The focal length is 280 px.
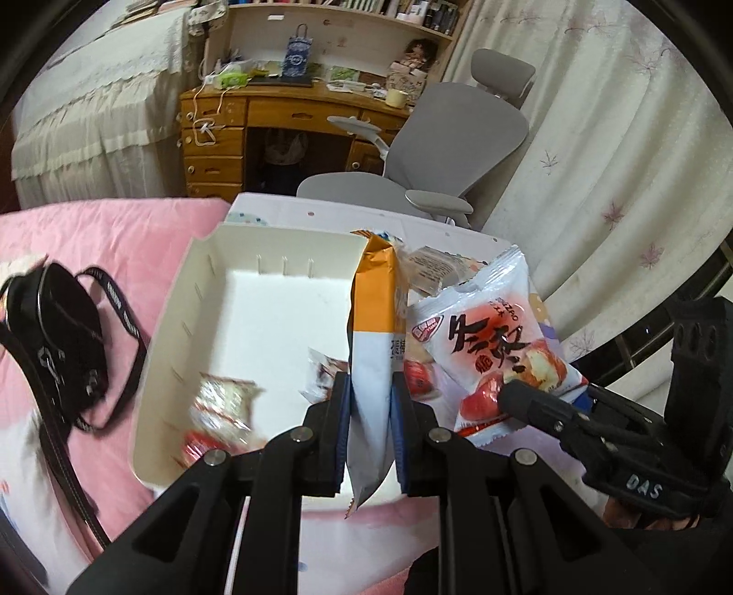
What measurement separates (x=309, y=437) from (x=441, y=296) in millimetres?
124

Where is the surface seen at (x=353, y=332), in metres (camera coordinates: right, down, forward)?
(-0.005, 0.009, 0.116)

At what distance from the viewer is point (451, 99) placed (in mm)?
769

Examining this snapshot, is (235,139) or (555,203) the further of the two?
(235,139)

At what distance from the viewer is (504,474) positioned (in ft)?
0.20

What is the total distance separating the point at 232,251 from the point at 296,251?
94 mm

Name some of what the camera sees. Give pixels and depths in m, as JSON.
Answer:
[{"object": "wooden desk", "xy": [220, 133], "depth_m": 0.959}, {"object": "grey chair", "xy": [458, 137], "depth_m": 0.759}, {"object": "orange-and-white oat packet", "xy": [374, 320], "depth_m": 0.114}]

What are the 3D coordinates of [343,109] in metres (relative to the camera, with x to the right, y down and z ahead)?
(-0.091, -0.846, 0.967)

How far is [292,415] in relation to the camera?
0.30 m

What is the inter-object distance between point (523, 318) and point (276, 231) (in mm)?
310

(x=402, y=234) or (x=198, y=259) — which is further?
(x=402, y=234)

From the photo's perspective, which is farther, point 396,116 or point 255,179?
point 255,179

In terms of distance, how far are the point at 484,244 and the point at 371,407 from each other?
0.61 m

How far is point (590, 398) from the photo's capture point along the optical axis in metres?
0.14

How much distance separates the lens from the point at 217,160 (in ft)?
3.52

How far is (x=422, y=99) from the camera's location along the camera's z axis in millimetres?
847

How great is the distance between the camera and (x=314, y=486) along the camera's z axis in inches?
2.61

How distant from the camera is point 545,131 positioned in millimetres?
482
